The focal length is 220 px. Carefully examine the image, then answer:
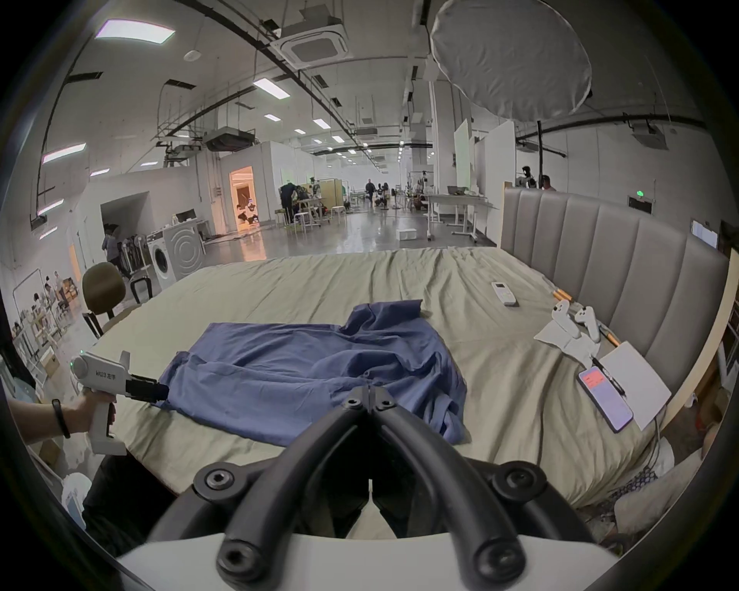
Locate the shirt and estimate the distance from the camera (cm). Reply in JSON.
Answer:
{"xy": [311, 373], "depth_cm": 40.0}

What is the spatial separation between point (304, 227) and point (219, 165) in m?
4.934

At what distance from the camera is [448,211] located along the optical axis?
5219 millimetres

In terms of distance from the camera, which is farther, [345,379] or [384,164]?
[384,164]

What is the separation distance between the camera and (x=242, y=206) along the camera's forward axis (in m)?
6.590

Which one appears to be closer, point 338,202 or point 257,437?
point 257,437

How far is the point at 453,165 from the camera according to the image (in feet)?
16.060

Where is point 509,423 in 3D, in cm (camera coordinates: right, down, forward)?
(21.7, 20.0, 25.8)

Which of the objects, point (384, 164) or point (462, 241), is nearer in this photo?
point (462, 241)

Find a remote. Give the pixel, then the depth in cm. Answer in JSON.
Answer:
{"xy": [503, 294], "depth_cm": 60.2}

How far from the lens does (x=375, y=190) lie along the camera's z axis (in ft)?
22.556

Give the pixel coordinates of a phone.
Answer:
[604,395]

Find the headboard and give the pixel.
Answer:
(624, 257)

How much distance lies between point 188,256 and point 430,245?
11.075 feet

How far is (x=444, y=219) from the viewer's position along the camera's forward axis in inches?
204.37

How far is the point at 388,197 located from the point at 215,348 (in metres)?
7.447

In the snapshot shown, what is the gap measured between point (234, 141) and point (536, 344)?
8300mm

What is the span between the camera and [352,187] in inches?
279.02

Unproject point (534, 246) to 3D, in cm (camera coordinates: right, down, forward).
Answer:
(70.6, -21.2, 75.4)

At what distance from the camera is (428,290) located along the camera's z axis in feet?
2.239

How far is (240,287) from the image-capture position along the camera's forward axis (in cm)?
82.3
